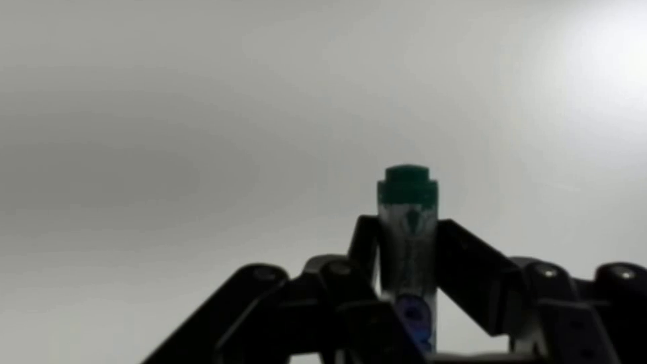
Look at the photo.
Which is more close to camera, the spot at pixel (486,125) or the spot at pixel (297,217)? Tell me briefly.
the spot at pixel (297,217)

Given the spot at pixel (338,269) and the spot at pixel (504,159), return the one farther from the camera. Answer in a sentence.
The spot at pixel (504,159) is farther.

Distance of the spot at pixel (177,129) from the lens? No need to be exact. Tell me briefly.
Looks like 327 mm.

depth from camera for the spot at pixel (605,230)
No need to be exact. Answer in a sentence.
I'd estimate 372 mm.

Quick one: depth of the spot at pixel (110,72)? No need to be exact. Answer in a sentence.
The depth is 336 mm.

